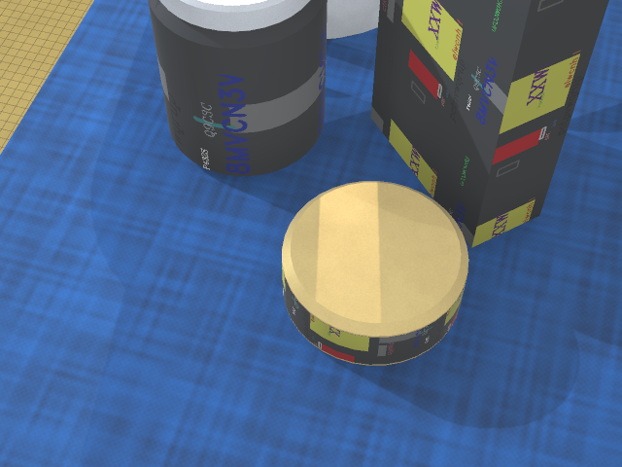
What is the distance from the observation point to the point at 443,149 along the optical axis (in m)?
0.481

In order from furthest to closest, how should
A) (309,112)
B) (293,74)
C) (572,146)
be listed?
(572,146) > (309,112) > (293,74)

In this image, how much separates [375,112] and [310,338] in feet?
0.464

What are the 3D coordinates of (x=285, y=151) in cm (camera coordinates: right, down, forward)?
(-1.3, -4.1, 50.8)

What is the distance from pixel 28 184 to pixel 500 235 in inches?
9.53

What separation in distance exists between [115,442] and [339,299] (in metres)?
0.116

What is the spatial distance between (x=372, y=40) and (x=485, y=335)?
20.0 centimetres

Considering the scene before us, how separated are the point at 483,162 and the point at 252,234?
0.123 m

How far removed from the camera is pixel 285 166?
518mm

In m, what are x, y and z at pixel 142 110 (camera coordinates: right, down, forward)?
(-0.092, -0.067, 0.549)

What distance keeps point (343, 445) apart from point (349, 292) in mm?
66

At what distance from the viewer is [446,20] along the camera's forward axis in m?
0.429

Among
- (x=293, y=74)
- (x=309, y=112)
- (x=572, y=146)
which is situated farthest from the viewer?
(x=572, y=146)

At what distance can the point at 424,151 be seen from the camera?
0.501 metres

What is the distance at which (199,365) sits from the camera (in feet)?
1.507

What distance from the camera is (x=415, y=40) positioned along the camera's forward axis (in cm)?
46.2

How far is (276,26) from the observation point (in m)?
0.444

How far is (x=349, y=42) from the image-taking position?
1.903 feet

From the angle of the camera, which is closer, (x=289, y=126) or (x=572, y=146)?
(x=289, y=126)

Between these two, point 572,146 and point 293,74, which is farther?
point 572,146

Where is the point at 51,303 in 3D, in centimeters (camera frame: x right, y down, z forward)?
(-12.3, 3.3, 47.8)

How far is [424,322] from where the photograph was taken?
1.431 ft
